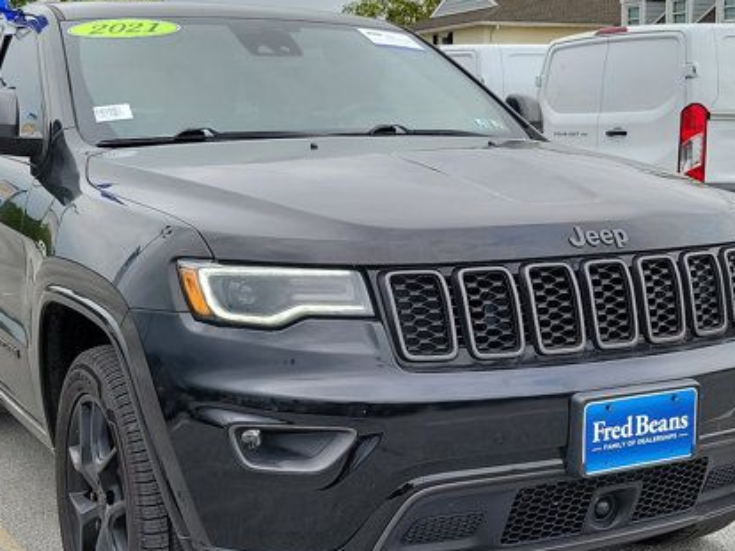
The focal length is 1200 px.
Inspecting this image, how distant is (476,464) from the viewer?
2.51 metres

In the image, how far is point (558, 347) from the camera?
264cm

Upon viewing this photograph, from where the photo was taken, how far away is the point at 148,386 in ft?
8.59

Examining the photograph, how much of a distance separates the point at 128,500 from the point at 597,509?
109 cm

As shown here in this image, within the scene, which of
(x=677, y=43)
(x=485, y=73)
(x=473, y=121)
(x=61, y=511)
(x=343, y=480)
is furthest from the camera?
(x=485, y=73)

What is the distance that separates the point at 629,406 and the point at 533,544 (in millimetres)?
375

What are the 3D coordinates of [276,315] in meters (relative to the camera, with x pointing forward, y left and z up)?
(2.52, 0.19, -0.08)

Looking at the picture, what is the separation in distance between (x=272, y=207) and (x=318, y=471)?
0.63m

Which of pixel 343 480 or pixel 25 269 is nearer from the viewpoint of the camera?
pixel 343 480

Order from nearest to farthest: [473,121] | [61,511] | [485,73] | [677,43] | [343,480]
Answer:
[343,480] → [61,511] → [473,121] → [677,43] → [485,73]

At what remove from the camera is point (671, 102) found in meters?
9.33

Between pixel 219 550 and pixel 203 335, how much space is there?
46 cm

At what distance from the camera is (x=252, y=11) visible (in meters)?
4.24

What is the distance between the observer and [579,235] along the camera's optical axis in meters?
2.72

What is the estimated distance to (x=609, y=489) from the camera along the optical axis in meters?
2.69

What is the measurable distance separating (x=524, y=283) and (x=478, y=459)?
0.40m

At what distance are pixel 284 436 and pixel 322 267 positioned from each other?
14.4 inches

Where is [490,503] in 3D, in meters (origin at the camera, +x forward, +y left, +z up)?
(2.56, -0.27, -0.49)

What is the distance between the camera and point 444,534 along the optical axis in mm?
2576

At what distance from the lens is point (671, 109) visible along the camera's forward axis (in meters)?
9.31

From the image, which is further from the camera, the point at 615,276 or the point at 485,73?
the point at 485,73

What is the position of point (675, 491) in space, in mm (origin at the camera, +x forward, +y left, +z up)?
(2850, -740, -518)

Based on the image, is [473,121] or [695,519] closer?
[695,519]
